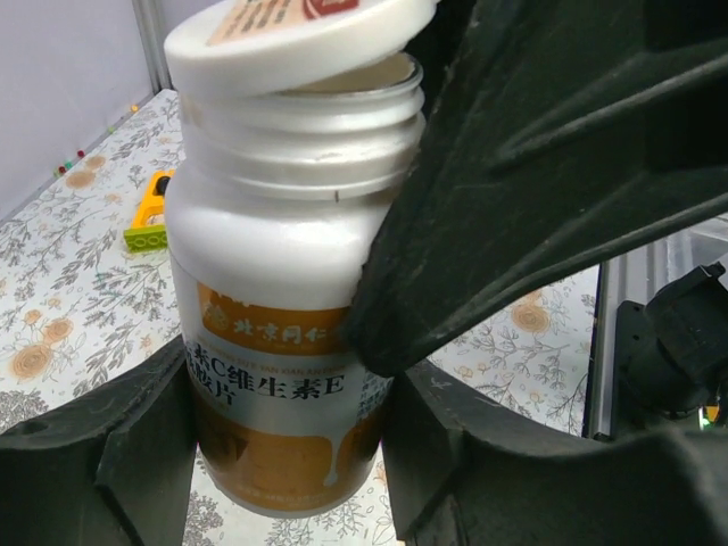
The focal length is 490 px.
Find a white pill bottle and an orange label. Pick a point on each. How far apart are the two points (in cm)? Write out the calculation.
White pill bottle: pixel (303, 122), depth ≈ 6.2 cm
Orange label: pixel (289, 332), depth ≈ 7.6 cm
Difference in the image plane ≈ 2.8 cm
Depth difference = 7.6 - 6.2 = 1.4 cm
Distance = √(difference in the image plane² + depth difference²) = √(2.8² + 1.4²) = 3.1 cm
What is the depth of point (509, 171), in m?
0.07
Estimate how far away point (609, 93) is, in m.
0.07
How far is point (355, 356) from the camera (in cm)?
8.3
